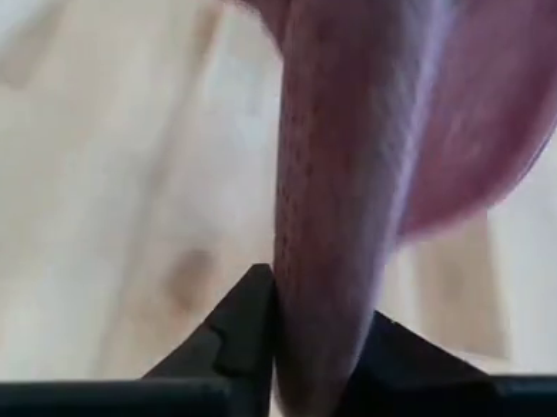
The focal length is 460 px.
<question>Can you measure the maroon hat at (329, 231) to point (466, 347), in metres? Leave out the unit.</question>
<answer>0.185</answer>
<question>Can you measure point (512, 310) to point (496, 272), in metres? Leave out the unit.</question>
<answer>0.020</answer>
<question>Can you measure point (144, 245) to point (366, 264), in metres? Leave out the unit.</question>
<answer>0.168</answer>
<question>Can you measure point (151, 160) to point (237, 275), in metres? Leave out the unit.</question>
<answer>0.079</answer>
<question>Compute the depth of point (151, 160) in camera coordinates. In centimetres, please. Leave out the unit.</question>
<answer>24.2</answer>
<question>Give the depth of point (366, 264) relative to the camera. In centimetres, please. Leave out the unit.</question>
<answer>6.7</answer>
